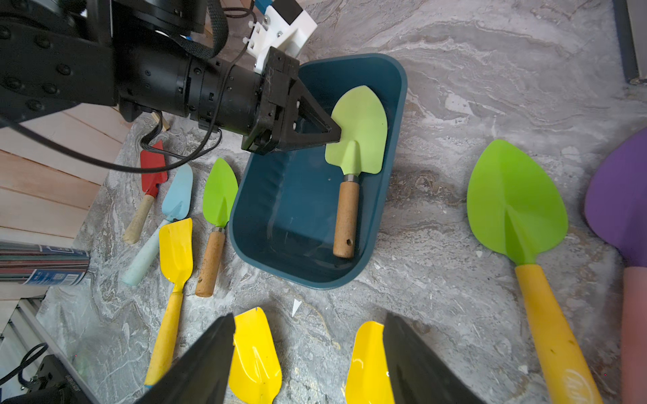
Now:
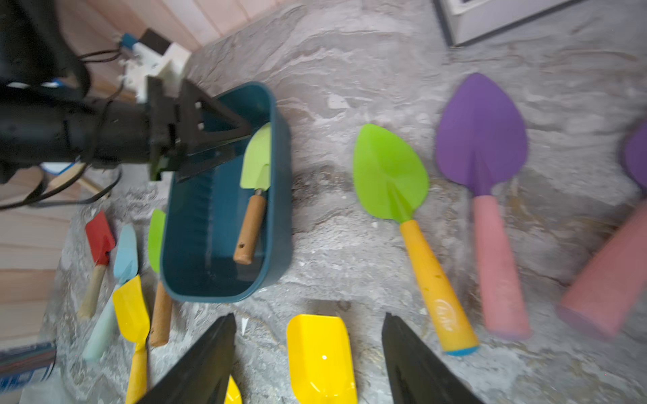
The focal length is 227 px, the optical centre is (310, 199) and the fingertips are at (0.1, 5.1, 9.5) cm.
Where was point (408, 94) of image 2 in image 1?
[556, 120]
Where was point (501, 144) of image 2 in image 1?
out of view
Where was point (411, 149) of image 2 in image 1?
[553, 186]
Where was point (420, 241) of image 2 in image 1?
[547, 293]
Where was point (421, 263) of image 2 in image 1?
[551, 321]
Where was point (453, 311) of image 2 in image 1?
[589, 390]
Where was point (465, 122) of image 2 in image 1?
[641, 174]
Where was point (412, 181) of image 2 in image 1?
[545, 223]
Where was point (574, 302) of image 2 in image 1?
out of view
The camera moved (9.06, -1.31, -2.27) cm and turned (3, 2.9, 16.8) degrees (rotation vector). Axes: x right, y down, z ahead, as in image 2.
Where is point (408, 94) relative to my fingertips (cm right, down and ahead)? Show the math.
Match in image 1: (556, 120)
Lens distortion: small
With the camera's turn undone = (556, 120) rotated by (-3, -2.9, -16.8) degrees = (499, 75)
Shift in x = 499 − 408 = 91 px
Pixels from centre = 499 − 310 = 189 px
Depth = (focal length × move right − pixels from centre × move ahead) / shift = (227 × 9.06 − 189 × (-2.27)) / 91 = (2056.62 − (-429.03)) / 91 = 2485.65 / 91 = 27.3 cm
Right of the camera ≈ 11.9 cm
Down from the camera ≈ -11.8 cm
Offset = (right, down, depth) − fingertips = (11.9, -11.8, 27.3) − (0.1, 5.1, 9.5) = (11.8, -16.9, 17.8) cm
Would closing now pinch that exact spot? no
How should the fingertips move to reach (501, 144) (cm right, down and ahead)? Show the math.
Match in image 1: out of view, so can't triangulate
Estimated depth ≈ 21.0 cm
Right of the camera ≈ 17.8 cm
Down from the camera ≈ -4.7 cm
Offset = (right, down, depth) − fingertips = (17.8, -4.7, 21.0) − (0.1, 5.1, 9.5) = (17.7, -9.8, 11.5) cm
Would closing now pinch that exact spot? no
